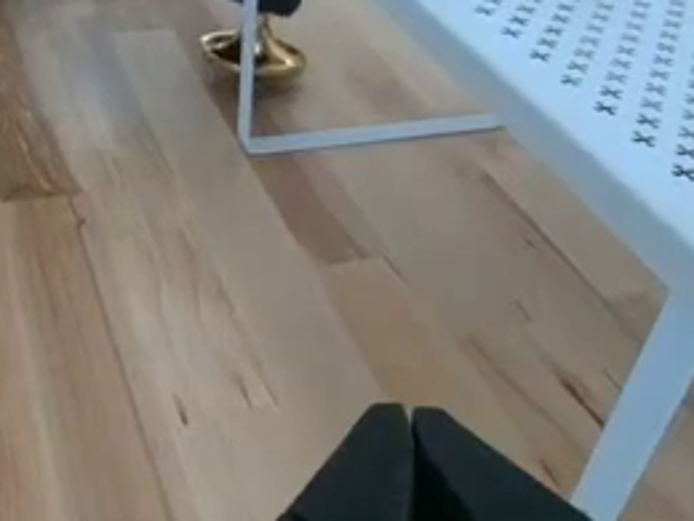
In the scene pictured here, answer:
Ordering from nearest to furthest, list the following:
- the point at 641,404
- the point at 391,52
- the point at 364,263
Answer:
the point at 641,404
the point at 364,263
the point at 391,52

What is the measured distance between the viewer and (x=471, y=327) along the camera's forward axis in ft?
1.30

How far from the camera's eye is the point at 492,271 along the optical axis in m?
0.43

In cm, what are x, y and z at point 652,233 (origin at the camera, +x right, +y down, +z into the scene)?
(6.9, -0.6, 19.8)

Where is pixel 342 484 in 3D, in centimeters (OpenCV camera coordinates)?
(0.0, 2.1, 8.0)

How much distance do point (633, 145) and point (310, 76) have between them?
376 mm

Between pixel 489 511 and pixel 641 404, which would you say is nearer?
pixel 489 511

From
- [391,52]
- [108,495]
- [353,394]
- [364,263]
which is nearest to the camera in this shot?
[108,495]

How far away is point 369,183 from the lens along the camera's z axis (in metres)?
0.48

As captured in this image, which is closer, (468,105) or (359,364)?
(359,364)

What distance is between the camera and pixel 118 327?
36.6cm

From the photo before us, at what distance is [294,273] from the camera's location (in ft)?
1.34

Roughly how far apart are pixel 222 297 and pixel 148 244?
0.05 meters

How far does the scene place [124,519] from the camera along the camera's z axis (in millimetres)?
291

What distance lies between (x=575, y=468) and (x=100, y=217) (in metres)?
0.25

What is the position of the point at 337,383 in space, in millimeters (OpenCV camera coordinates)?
(-4, 50, 356)

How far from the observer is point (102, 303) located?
37.7cm

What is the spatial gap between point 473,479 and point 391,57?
0.56 metres

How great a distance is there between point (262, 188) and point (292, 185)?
1.6 centimetres

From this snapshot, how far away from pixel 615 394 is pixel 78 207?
267mm

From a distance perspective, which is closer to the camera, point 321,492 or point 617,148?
point 321,492

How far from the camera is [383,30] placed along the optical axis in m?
0.65

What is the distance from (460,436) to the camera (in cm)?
9.2
